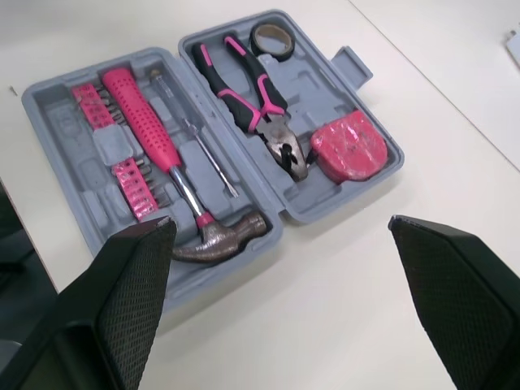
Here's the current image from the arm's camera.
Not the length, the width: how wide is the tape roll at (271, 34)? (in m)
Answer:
about 0.043 m
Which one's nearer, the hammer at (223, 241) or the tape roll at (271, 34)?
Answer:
the hammer
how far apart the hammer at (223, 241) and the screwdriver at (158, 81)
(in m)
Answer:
about 0.151 m
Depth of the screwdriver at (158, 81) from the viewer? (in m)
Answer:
about 0.268 m
